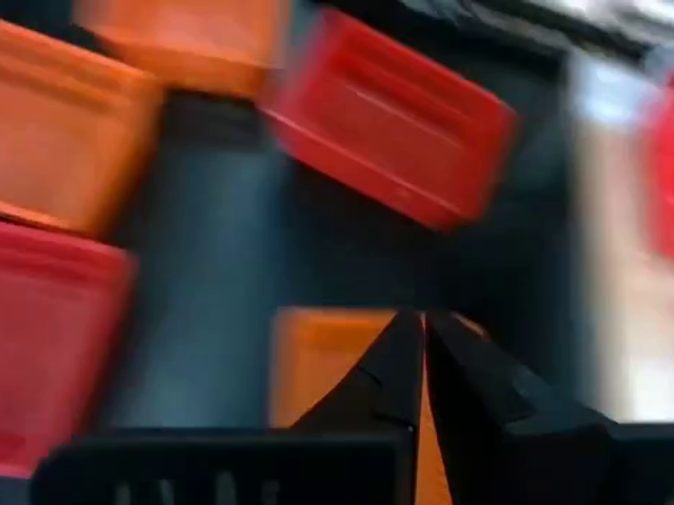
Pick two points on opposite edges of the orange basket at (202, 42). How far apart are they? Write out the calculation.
Actual span ~ 10.9 cm
Opposite edges: (110, 49), (279, 49)
Apparent span = 279 - 110 = 169 px
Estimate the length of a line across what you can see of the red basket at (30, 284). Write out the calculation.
Actual span ~ 12.8 cm
Opposite edges: (7, 476), (34, 230)
Apparent span = sqrt((34 - 7)**2 + (476 - 230)**2) = 247 px
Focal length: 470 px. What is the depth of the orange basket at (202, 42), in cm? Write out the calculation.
Distance from the camera = focal length * actual span / apparent span = 470 * 10.9 / 169 = 30.3 cm
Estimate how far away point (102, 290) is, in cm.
27.5
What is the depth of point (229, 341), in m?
0.297
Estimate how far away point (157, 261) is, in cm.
30.4
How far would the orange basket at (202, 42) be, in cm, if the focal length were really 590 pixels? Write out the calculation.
Distance from the camera = focal length * actual span / apparent span = 590 * 10.9 / 169 = 38.1 cm
